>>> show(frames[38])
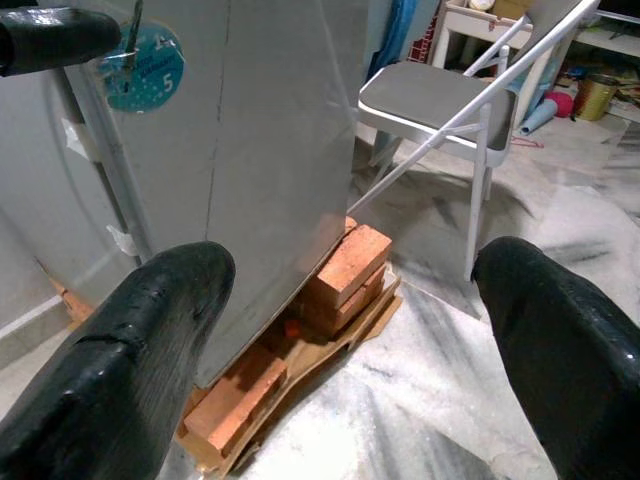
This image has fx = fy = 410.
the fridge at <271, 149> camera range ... 51.4cm
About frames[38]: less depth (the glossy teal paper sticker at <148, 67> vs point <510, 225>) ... the glossy teal paper sticker at <148, 67>
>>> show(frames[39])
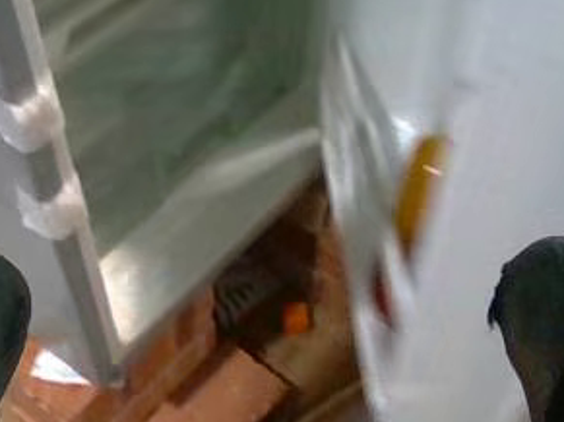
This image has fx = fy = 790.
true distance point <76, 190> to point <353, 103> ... 26.7cm
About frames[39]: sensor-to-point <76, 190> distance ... 47.0cm
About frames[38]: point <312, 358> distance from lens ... 88.3cm
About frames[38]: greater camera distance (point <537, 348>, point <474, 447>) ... point <474, 447>
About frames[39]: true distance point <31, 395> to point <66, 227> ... 27.3cm
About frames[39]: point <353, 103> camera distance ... 64.9cm
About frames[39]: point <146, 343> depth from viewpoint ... 66.8cm
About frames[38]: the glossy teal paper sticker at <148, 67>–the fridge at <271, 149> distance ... 21.1cm
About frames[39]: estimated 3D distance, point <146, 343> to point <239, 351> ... 18.8cm
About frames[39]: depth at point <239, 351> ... 83.8cm
